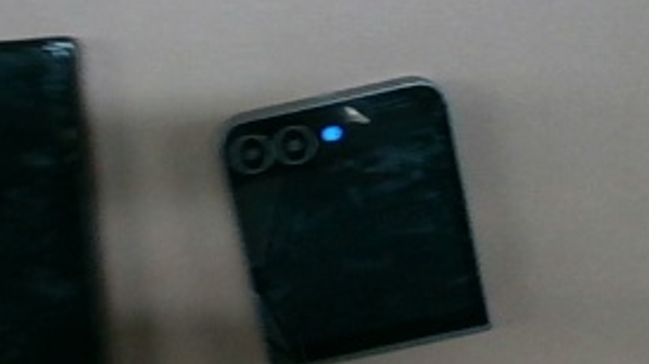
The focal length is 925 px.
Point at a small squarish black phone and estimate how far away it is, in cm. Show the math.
Position in the image: (357, 229)
Edge pixels: (327, 100), (382, 350)
Size in pixels = √((382 - 327)² + (350 - 100)²) = 256 px
Physical size ≈ 8.2 cm
Distance = focal length × physical size / size in pixels = 925 × 8.2 / 256 = 29.6 cm
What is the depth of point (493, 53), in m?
0.29
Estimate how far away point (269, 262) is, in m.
0.29
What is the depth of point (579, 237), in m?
0.30
